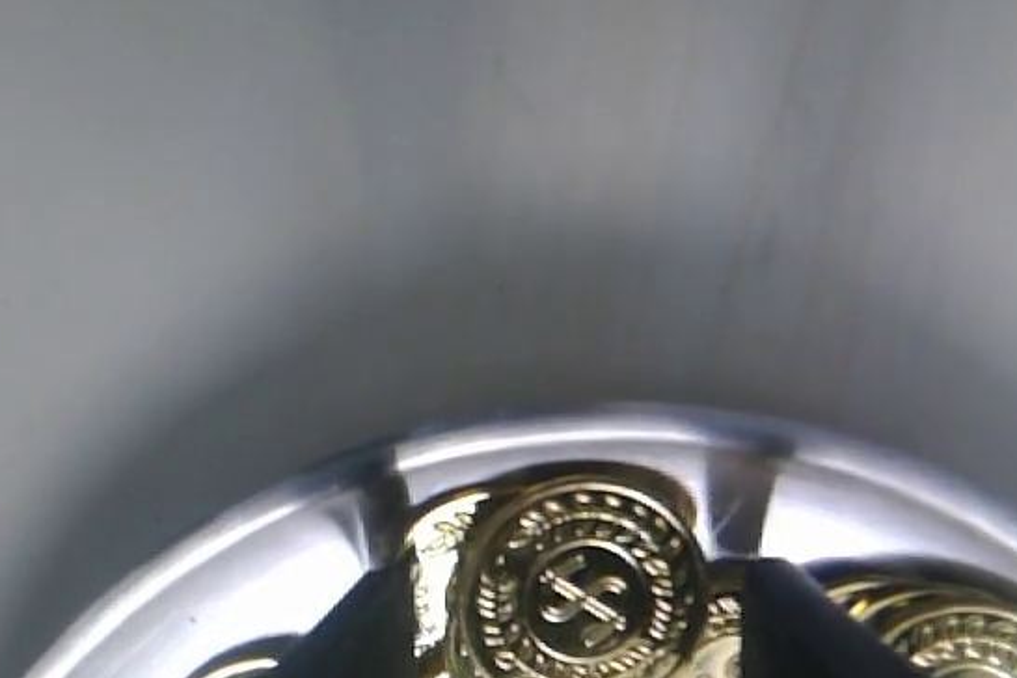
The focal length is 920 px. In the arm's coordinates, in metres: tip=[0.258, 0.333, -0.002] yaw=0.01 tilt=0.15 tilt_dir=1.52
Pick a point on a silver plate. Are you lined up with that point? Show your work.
Silver plate: at (783, 488)
Going straight down, the gripper lands at: (573, 616)
Offset right in the picture: about 0.028 m
Offset up in the picture: about 0.017 m
Picture right, in the arm's axes = (cos(yaw), sin(yaw)) = (cos(0.01), sin(0.01)) = (1.000, 0.010)
Picture up, in the arm's axes = (-sin(yaw), cos(yaw)) = (-0.010, 1.000)
Move = offset right * picture right + offset up * picture up = 0.028 * (1.000, 0.010) + 0.017 * (-0.010, 1.000) = (0.028, 0.017) m
Goal = tip + move = (0.258, 0.333) + (0.028, 0.017) = (0.286, 0.350) m
Length of the move = sqrt(0.028^2 + 0.017^2) = 0.033 m
Lined up (within 0.02 m)? 0.033 >= 0.02, so no
